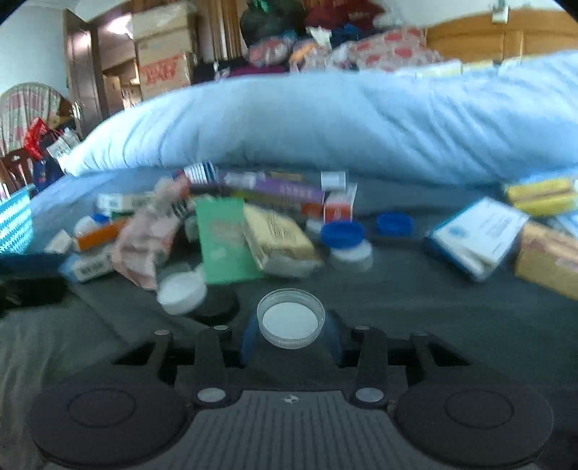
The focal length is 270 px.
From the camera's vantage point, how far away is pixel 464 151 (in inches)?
13.32

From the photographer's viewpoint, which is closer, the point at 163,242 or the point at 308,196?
the point at 163,242

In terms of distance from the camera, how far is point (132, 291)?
8.49 inches

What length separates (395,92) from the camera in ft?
1.343

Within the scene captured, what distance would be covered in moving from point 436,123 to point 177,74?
1.781 m

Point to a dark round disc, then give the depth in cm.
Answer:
(217, 306), 19.5 cm

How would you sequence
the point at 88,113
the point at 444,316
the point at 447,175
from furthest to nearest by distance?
the point at 88,113 → the point at 447,175 → the point at 444,316

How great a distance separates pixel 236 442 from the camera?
0.042 meters

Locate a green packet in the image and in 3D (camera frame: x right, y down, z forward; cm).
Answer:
[222, 240], at (-6.3, -0.8, 23.6)

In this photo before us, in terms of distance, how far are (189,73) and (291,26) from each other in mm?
756

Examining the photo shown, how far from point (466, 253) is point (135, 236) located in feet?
0.970

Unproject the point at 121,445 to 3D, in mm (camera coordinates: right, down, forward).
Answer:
(-35, 40, 35)

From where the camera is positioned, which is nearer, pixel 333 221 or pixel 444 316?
pixel 444 316

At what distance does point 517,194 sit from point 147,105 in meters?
0.911

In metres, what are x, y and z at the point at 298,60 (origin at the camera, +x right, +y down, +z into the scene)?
(0.034, -1.222, 1.408)

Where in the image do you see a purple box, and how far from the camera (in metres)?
(285,190), 0.272 metres

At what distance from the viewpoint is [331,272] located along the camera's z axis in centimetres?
22.6

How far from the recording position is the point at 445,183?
37.6 cm

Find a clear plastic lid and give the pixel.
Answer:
(291,323)

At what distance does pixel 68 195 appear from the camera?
2.063 feet

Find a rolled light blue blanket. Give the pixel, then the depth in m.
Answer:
(325,123), 0.441 m

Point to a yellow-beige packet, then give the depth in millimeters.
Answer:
(280, 240), 218 millimeters

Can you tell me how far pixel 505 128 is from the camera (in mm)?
277
